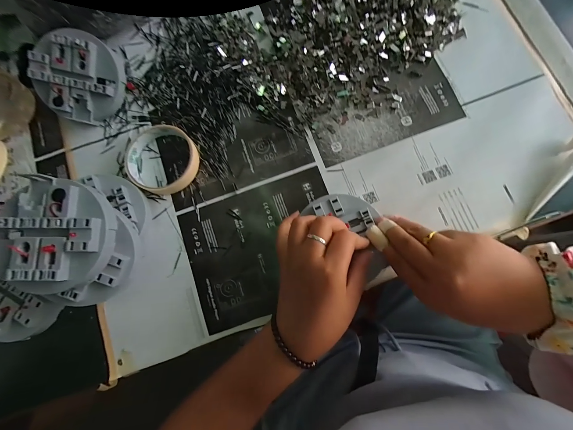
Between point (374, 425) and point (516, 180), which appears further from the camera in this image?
point (516, 180)

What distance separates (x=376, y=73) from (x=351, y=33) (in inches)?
2.30

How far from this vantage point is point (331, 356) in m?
0.395

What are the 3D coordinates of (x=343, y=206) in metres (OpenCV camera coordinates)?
(0.062, -0.009, 0.270)

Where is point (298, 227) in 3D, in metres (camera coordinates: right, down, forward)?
(0.011, 0.012, 0.236)

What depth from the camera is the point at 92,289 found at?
0.792 ft

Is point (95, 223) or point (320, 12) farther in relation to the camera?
point (320, 12)

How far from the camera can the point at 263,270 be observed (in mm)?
285

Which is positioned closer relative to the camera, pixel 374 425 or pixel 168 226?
pixel 374 425

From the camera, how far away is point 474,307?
18.5 cm

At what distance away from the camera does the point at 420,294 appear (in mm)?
210

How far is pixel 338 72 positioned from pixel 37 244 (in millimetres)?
364

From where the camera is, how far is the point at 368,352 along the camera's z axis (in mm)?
350

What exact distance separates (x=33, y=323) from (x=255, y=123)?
334 mm

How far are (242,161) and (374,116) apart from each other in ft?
0.568

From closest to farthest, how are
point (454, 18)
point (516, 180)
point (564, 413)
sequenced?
point (564, 413) < point (516, 180) < point (454, 18)

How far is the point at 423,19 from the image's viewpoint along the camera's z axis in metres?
0.313

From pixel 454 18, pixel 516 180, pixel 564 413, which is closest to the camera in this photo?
pixel 564 413

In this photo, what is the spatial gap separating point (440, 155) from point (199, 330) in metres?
0.345

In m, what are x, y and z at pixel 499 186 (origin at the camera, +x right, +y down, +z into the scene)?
(0.243, -0.033, 0.284)

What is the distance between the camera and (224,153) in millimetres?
311

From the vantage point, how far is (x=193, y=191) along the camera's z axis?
1.001ft

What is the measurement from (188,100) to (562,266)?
1.322 feet
